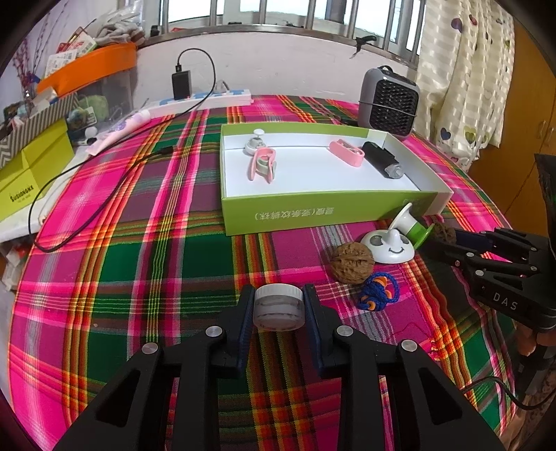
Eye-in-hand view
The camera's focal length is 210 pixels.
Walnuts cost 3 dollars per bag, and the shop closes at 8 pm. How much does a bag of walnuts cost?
3 dollars
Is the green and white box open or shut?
Open at the top
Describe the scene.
A table covered with a dark plaid cloth holds an open green and white box with a few small items inside. Around it are a brown walnut-like object, a blue item and some white and green pieces, with a black gripper reaching in from the right. Behind the table are a white power strip, a light patterned curtain and a window with bars.
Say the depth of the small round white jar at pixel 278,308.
0.10 meters
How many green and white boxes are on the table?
One
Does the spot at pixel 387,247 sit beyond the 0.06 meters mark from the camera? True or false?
true
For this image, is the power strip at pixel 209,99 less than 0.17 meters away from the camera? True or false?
false
